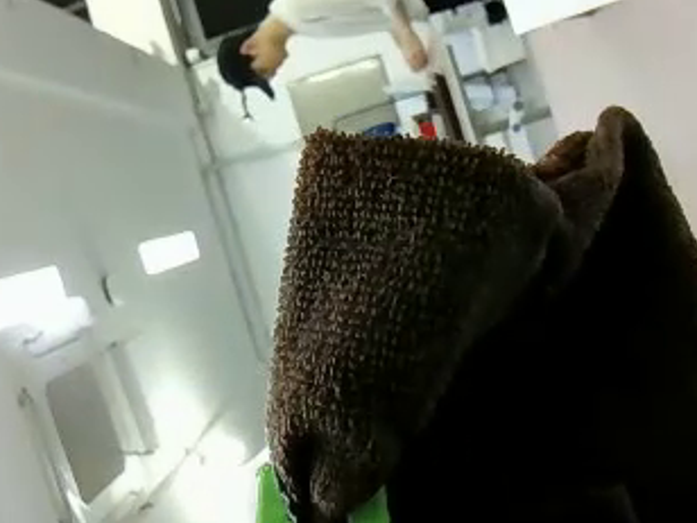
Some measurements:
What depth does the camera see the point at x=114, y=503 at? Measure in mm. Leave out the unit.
3248

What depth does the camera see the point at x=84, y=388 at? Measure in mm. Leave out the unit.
3344

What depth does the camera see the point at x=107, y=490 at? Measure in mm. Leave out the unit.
3238

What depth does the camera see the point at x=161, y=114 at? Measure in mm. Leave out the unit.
5707

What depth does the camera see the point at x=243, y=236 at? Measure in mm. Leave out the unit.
6373

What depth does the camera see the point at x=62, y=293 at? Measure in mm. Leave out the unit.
3423

